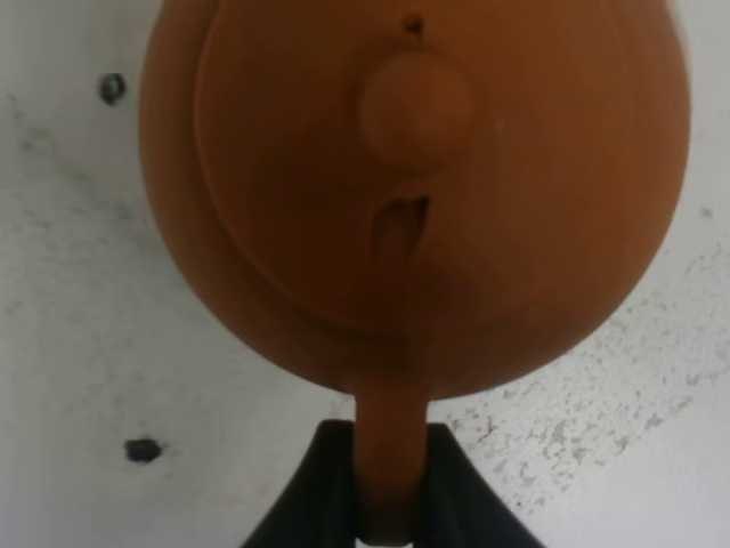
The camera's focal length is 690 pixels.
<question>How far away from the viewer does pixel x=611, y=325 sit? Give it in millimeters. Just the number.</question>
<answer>180</answer>
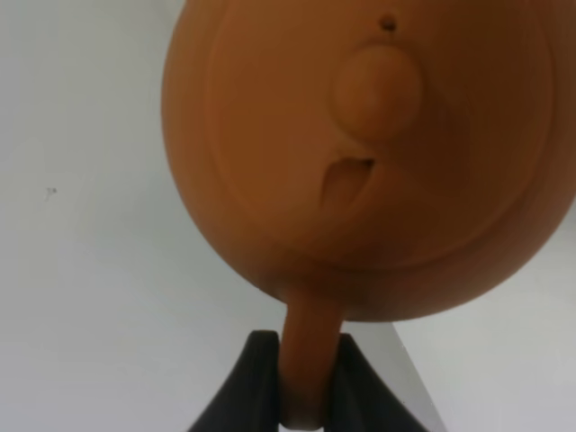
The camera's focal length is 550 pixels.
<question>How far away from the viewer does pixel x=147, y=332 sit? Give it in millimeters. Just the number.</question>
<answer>345</answer>
